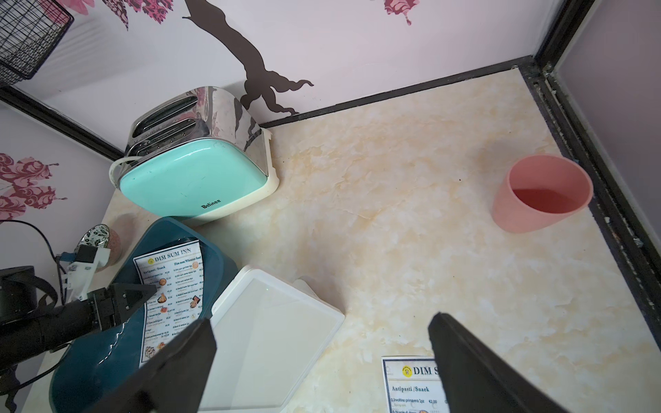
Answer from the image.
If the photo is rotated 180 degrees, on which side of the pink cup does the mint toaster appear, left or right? right
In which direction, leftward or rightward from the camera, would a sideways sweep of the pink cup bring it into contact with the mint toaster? leftward
